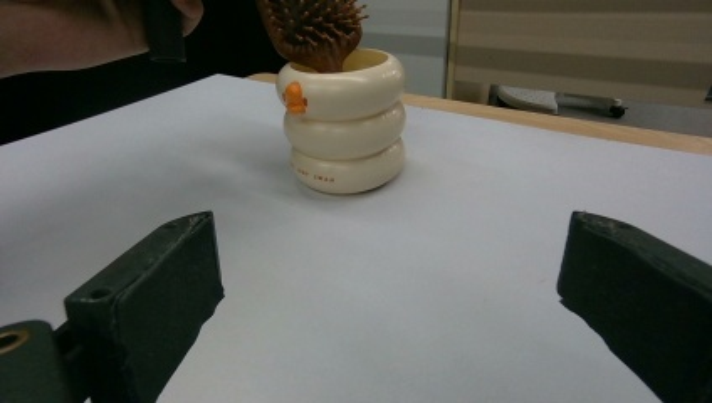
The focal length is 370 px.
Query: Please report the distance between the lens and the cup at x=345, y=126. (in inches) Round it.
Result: About 11 in.
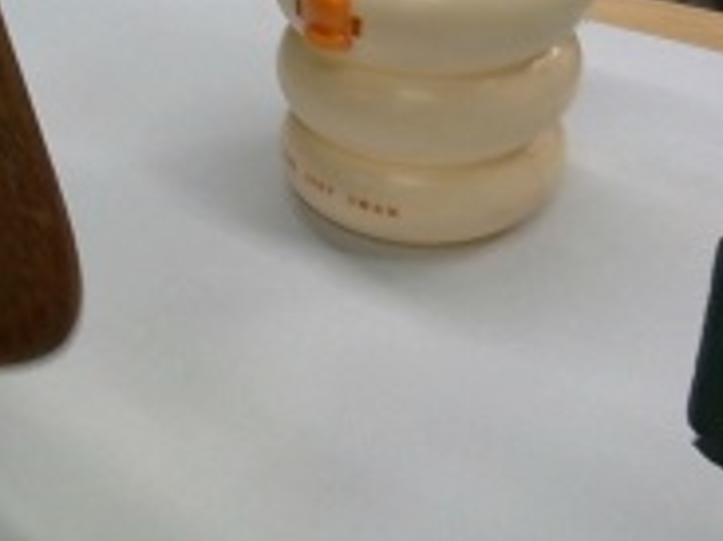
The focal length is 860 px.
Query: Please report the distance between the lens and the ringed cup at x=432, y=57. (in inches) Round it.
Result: About 10 in.
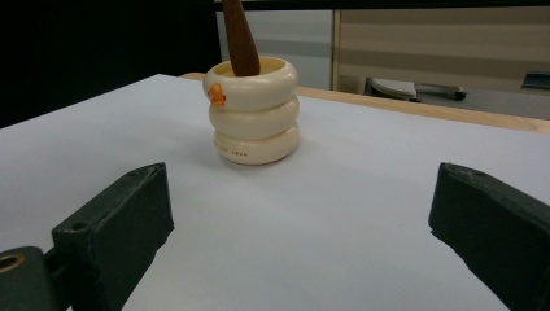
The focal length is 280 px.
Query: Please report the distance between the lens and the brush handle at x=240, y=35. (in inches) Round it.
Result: About 11 in.
